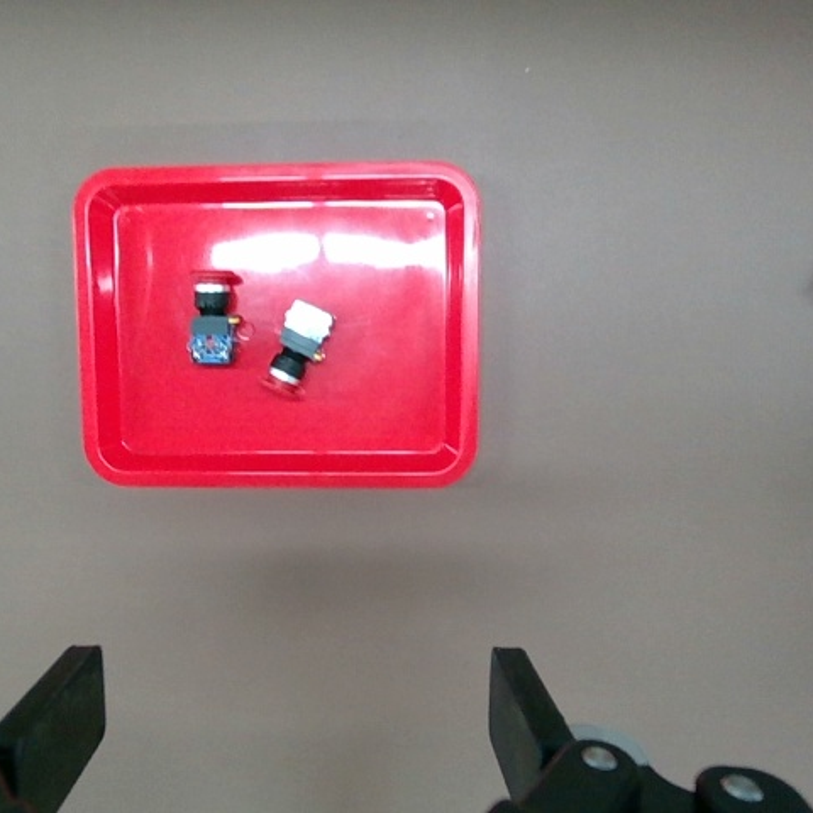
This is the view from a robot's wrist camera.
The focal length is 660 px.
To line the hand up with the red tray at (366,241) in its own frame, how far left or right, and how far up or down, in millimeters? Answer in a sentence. To center the red tray at (366,241) on the tool axis, the gripper moves 32mm right and 173mm up.
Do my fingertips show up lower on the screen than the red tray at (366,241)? Yes.
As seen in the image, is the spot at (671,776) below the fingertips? Yes.
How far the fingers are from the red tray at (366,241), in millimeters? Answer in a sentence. The distance from the fingertips to the red tray at (366,241) is 446mm.
